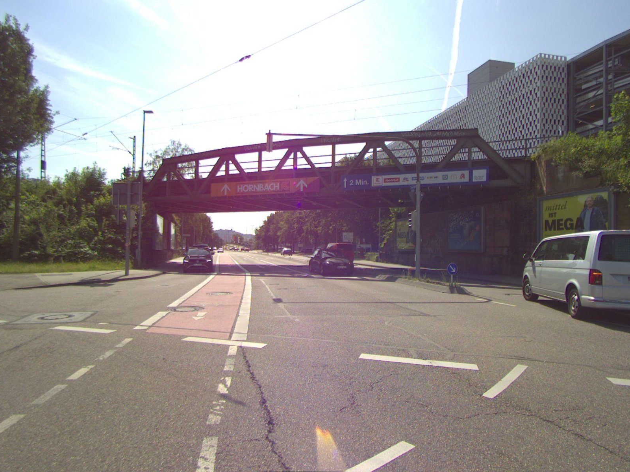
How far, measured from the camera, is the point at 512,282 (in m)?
18.1

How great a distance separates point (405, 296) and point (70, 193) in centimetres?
2830

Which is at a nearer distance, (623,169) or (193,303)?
(193,303)

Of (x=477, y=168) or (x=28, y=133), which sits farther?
(x=28, y=133)

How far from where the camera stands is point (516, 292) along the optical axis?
14055 mm

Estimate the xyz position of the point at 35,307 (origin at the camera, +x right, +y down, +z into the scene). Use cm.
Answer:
(-678, 167, 918)

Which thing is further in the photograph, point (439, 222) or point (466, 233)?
point (439, 222)

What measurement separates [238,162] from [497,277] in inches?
772

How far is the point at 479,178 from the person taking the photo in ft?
75.8

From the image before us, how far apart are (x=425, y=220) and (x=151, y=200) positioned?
22.5 meters

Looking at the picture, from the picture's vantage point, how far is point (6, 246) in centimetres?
2421

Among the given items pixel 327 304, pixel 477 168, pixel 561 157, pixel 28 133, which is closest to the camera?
pixel 327 304

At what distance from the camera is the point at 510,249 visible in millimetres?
22636

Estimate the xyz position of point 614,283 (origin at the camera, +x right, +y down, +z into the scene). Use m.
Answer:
(5.99, 0.91, 7.96)

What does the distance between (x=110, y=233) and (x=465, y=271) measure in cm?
2309

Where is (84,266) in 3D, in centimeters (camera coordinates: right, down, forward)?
(-1246, 160, 2052)

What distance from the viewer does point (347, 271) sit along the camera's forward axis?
2162 centimetres

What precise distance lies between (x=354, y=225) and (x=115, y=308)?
55.3m

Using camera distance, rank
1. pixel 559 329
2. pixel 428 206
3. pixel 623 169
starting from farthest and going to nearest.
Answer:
pixel 428 206, pixel 623 169, pixel 559 329

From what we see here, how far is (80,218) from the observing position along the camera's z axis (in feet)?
87.5

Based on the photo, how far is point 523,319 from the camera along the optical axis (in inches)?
333

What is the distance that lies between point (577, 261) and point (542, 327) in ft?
6.64

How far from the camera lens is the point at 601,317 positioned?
29.4ft
